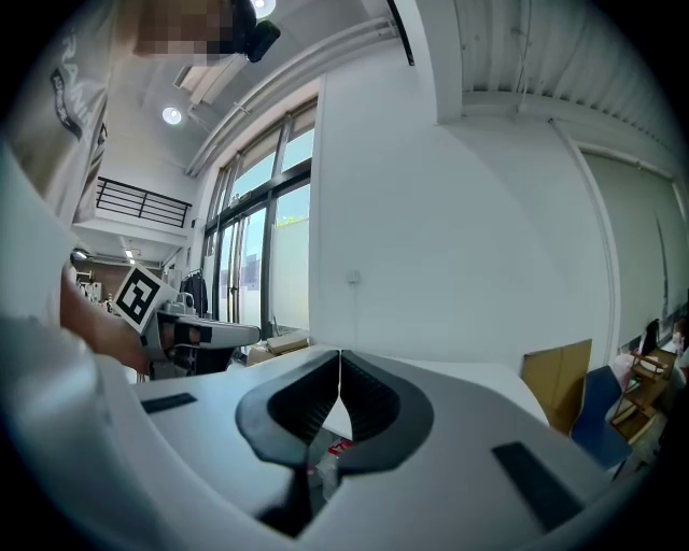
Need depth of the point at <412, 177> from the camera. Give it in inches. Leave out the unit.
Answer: 36.6
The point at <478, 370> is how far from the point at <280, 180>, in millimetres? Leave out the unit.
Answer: 2586
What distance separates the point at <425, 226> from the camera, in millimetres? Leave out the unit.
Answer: 881
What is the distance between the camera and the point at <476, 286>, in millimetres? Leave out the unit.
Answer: 732
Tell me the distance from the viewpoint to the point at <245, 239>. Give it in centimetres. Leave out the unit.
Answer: 228.3
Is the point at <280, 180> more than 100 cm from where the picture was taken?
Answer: Yes.
